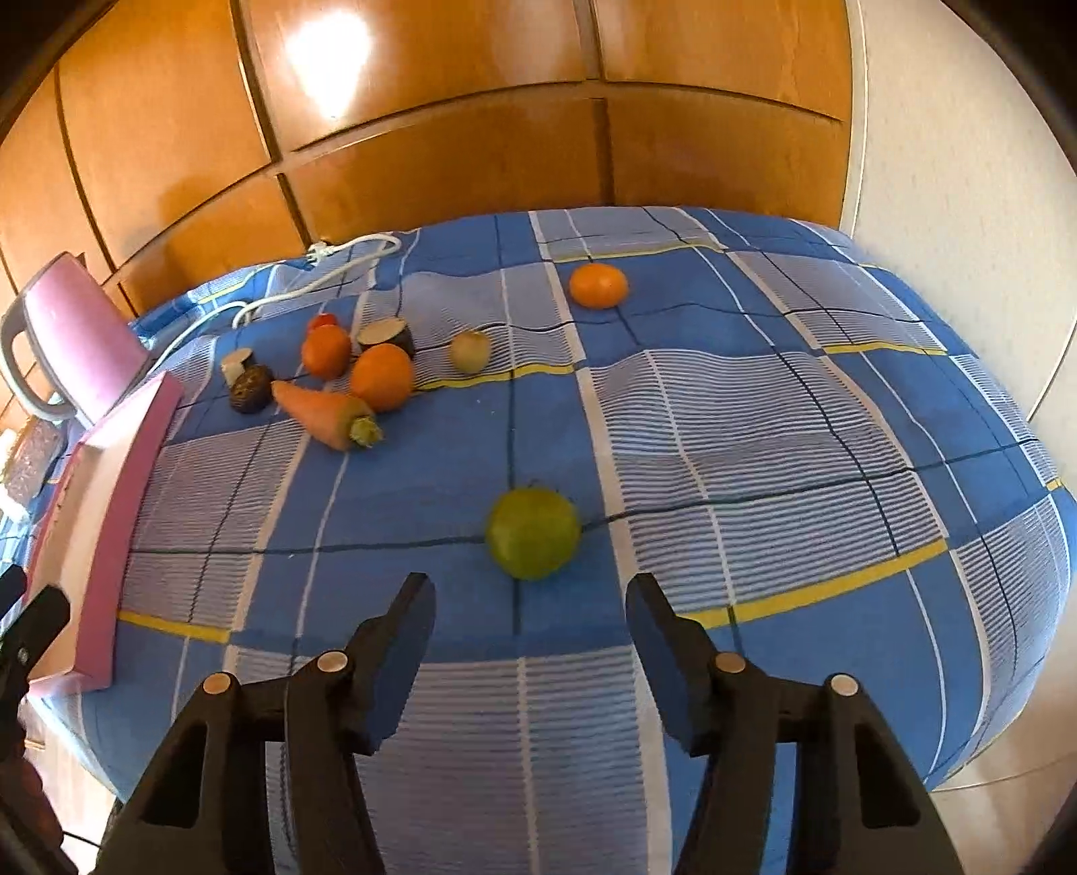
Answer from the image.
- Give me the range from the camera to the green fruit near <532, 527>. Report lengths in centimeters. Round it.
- around 14cm
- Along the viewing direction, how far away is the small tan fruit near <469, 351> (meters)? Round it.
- around 0.23m
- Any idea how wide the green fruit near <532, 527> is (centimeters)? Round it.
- around 3cm
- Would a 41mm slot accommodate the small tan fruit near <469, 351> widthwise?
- yes
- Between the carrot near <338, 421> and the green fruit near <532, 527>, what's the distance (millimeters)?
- around 123mm
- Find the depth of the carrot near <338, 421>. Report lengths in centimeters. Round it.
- around 20cm
